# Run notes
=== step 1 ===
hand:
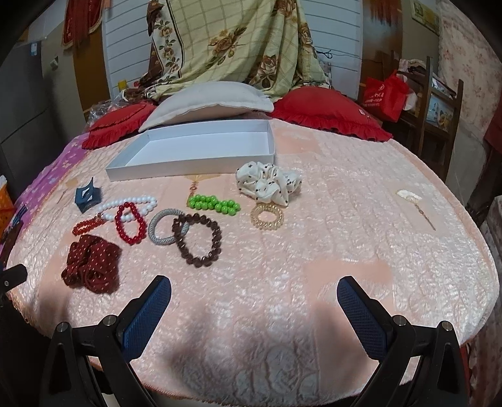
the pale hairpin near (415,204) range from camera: 26.2 centimetres
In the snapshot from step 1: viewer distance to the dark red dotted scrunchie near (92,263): 15.8 centimetres
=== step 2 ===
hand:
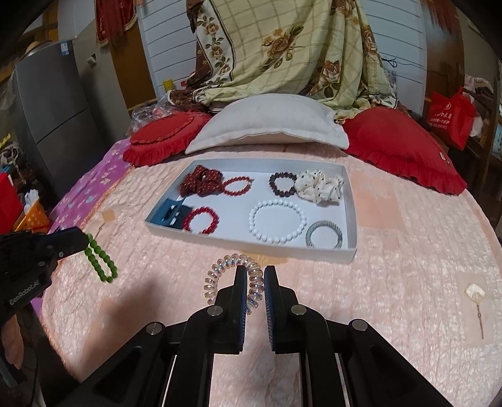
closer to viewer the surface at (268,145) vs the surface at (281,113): the surface at (281,113)
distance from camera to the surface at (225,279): 22.3 centimetres
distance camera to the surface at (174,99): 90.9 centimetres
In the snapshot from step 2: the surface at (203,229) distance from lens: 31.1 centimetres
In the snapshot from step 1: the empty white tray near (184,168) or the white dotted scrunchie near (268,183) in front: the white dotted scrunchie
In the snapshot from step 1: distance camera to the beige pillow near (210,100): 51.5 centimetres
